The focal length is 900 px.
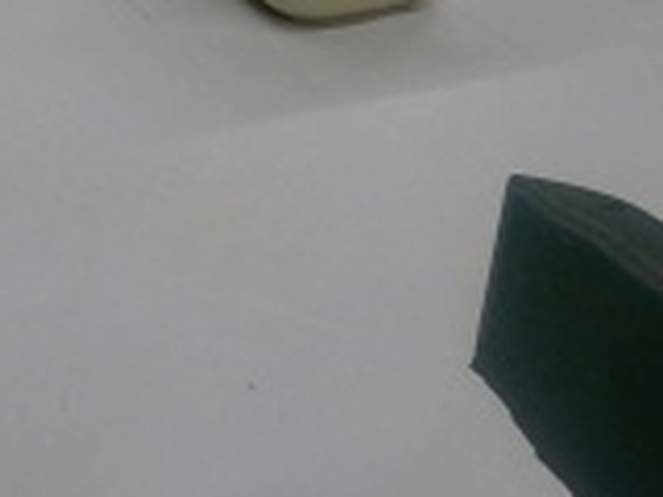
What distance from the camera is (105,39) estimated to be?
0.31 m

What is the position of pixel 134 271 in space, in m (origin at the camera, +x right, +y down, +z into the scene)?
(-0.049, 0.006, 0.218)

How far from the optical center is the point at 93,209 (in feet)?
0.77

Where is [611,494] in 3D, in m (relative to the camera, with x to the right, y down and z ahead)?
(0.027, 0.025, 0.096)

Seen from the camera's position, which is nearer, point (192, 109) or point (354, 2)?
point (192, 109)

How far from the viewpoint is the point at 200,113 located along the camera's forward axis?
282mm

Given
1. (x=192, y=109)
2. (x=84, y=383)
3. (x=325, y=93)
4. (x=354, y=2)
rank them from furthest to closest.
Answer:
1. (x=354, y=2)
2. (x=325, y=93)
3. (x=192, y=109)
4. (x=84, y=383)

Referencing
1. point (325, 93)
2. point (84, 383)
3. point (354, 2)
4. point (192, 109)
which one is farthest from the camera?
point (354, 2)

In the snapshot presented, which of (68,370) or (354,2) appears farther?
(354,2)

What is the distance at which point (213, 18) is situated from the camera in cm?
33.4

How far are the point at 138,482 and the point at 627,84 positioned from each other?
24.6 cm

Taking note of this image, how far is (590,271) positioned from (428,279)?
0.461ft

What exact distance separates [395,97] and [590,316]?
22.0 centimetres

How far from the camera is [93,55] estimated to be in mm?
298

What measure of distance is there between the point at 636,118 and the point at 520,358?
0.786ft

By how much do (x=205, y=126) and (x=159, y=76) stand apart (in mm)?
33

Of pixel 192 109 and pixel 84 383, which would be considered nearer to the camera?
pixel 84 383

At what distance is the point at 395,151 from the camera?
28.5 cm

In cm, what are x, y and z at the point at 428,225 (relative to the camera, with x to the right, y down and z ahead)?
(2.5, -0.6, 25.8)

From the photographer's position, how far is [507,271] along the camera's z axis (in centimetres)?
11.2

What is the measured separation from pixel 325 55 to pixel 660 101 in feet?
0.38

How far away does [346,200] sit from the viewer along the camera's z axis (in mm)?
259

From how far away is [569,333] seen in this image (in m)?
0.10
